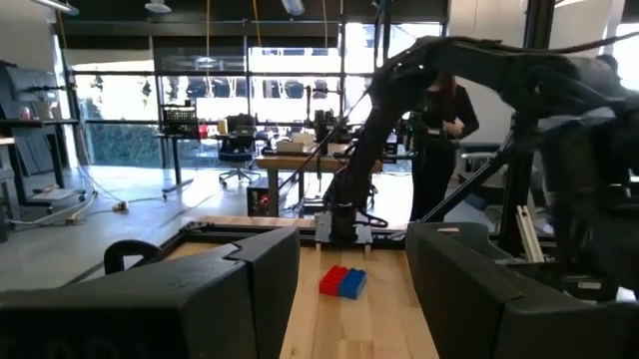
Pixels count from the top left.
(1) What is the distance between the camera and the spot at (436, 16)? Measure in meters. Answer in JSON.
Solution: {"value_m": 4.36}
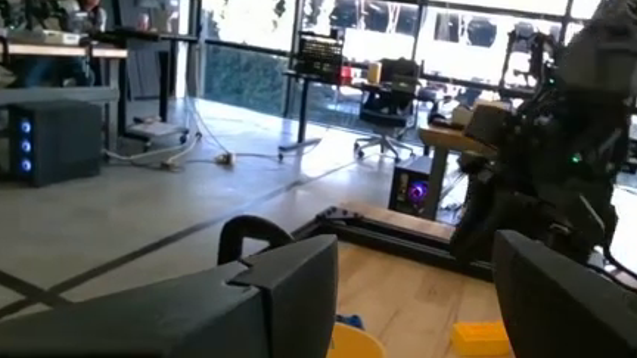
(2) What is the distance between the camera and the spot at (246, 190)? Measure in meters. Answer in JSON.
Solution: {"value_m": 3.39}
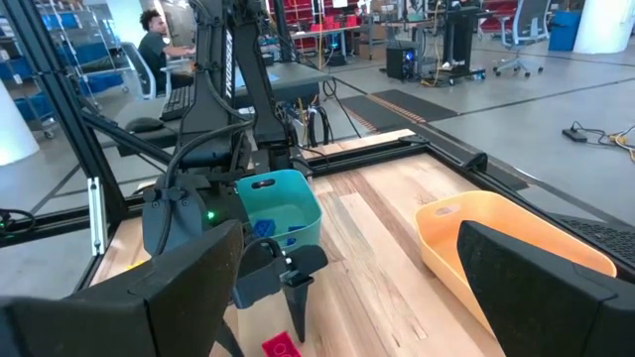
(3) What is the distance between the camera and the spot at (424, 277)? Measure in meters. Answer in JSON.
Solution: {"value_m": 0.46}
